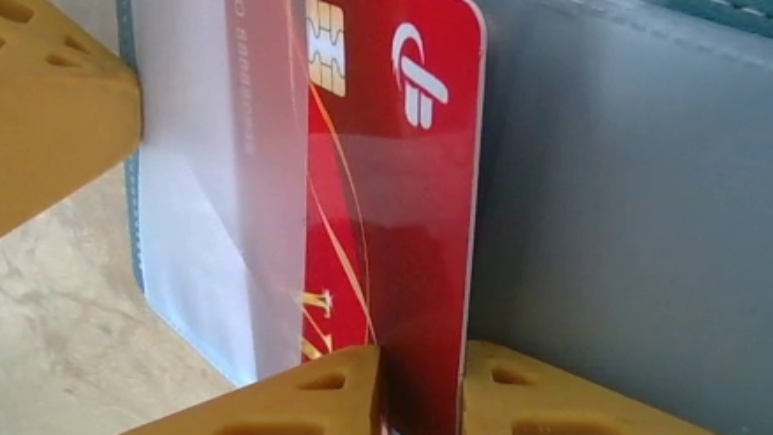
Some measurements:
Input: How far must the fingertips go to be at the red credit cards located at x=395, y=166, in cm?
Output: 3.1
